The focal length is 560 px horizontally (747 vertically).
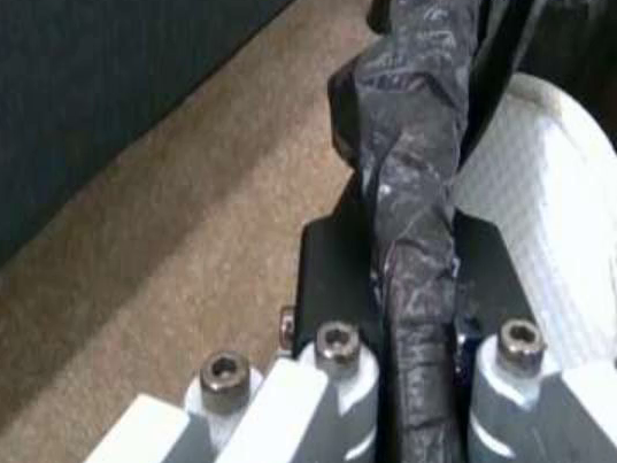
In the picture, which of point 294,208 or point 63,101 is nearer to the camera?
point 63,101

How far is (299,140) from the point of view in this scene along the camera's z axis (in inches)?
21.60

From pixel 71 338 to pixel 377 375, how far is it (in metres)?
0.48

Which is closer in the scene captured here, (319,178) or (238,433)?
(238,433)

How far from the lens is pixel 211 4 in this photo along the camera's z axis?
0.29 m

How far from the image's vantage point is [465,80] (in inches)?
4.74

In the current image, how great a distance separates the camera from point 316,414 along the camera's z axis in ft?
0.27

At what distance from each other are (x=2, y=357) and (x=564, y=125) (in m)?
0.50

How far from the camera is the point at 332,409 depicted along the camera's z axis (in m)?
0.09

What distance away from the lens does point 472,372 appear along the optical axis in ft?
0.32

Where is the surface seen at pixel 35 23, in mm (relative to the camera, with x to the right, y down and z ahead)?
(-102, -59, 213)

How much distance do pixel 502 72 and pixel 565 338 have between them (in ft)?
0.18

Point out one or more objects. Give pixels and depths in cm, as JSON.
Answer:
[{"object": "black liner", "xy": [416, 282], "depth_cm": 10.2}]

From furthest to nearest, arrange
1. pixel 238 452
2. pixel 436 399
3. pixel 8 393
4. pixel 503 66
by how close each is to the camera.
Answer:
pixel 8 393
pixel 503 66
pixel 436 399
pixel 238 452

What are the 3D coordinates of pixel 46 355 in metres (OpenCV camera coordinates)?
(-0.229, 0.081, 0.507)

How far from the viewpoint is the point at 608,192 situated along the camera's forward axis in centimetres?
13.0

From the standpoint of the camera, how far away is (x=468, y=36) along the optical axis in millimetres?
123

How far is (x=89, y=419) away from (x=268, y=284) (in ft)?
0.58
